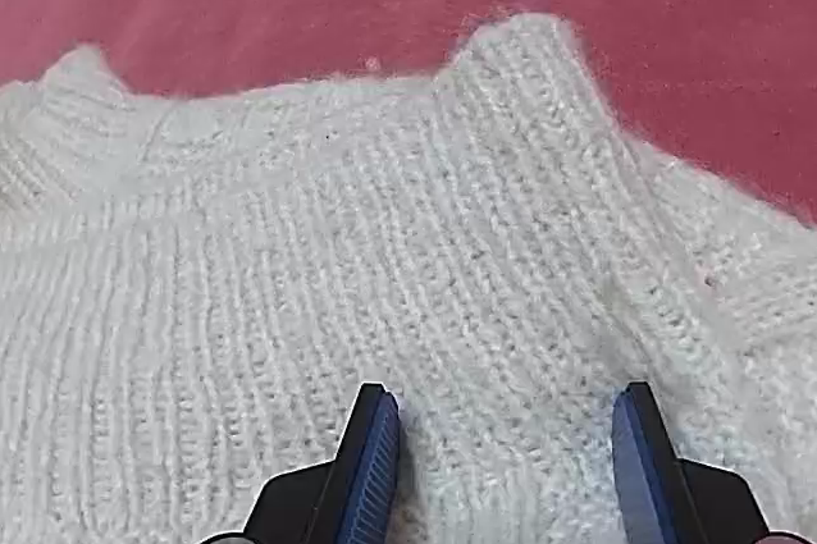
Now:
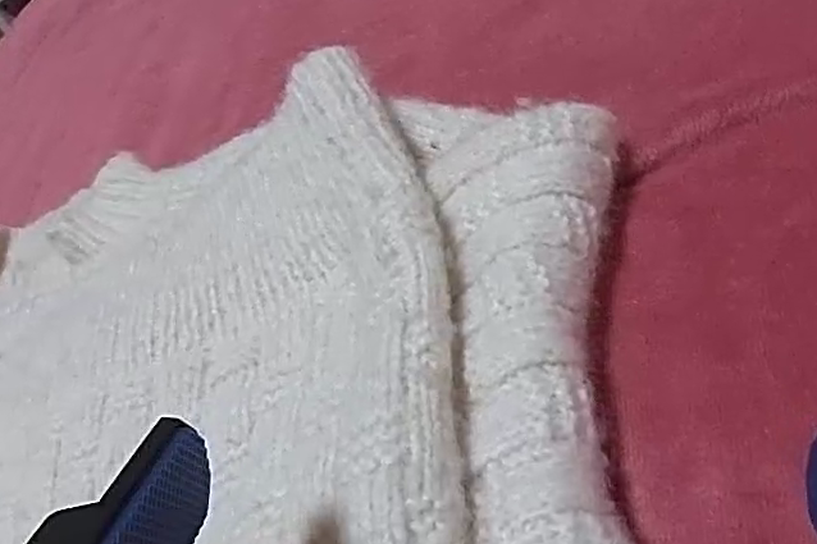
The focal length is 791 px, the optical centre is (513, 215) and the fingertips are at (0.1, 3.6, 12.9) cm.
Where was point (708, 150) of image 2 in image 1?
out of view
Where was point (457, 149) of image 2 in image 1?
[752, 288]
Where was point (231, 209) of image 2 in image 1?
[296, 223]
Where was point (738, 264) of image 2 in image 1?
out of view
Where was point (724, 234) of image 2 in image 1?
out of view
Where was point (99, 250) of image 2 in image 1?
[33, 204]
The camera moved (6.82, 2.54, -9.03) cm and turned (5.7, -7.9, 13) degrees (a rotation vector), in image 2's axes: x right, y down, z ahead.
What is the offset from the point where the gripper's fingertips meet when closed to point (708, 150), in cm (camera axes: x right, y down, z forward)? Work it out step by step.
Same point in image 1: out of view, so can't triangulate
Estimated depth ≈ 19.8 cm
Right of the camera = (x − centre x) × depth ÷ focal length = (708 − 513) × 19.8 ÷ 791 = 4.9 cm
Down from the camera = (y − centre y) × depth ÷ focal length = (150 − 215) × 19.8 ÷ 791 = -1.6 cm
From the fingertips = (right, down, depth) − fingertips = (4.9, -1.6, 19.8) − (0.1, 3.6, 12.9) = (4.8, -5.2, 6.9) cm
Is that point where the fingertips would close? no
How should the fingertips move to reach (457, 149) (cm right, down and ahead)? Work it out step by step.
Same point in image 1: (752, 288)
Lens distortion: small
Corrected for the turn = (752, 288) rotated by (-5.7, 7.9, -13) degrees = (900, 301)
Parallax in x = 900 − 457 = 443 px
Pixels from centre = 900 − 513 = 387 px
Depth = (focal length × move right − pixels from centre × move ahead) ÷ parallax = (791 × 6.82 − 387 × (-9.03)) ÷ 443 = (5394.62 − (-3494.61)) ÷ 443 = 8889.23 ÷ 443 = 20.1 cm
Right of the camera = (x − centre x) × depth ÷ focal length = (457 − 513) × 20.1 ÷ 791 = -1.4 cm
Down from the camera = (y − centre y) × depth ÷ focal length = (149 − 215) × 20.1 ÷ 791 = -1.7 cm
From the fingertips = (right, down, depth) − fingertips = (-1.4, -1.7, 20.1) − (0.1, 3.6, 12.9) = (-1.5, -5.3, 7.2) cm
Is that point where the fingertips would close? no
